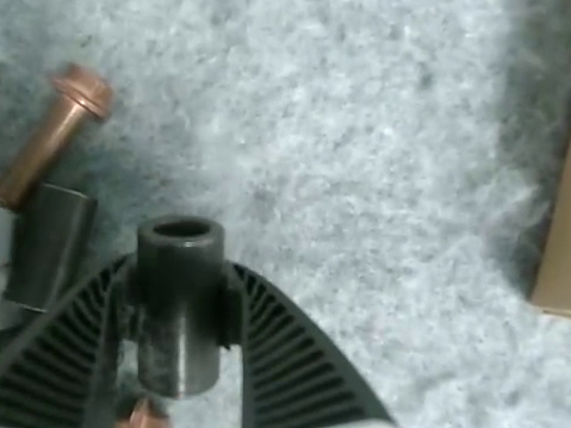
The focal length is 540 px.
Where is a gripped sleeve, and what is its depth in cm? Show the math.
Pixel: (180, 303)
Edges: (180, 216), (180, 398)
Span in the image = 398 − 216 = 182 px
Physical span ≈ 4.0 cm
Depth = focal length × physical span ÷ span in the image = 540 × 4.0 ÷ 182 = 11.9 cm
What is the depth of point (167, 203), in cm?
15.7
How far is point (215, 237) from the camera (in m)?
0.115
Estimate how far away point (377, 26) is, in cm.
16.5
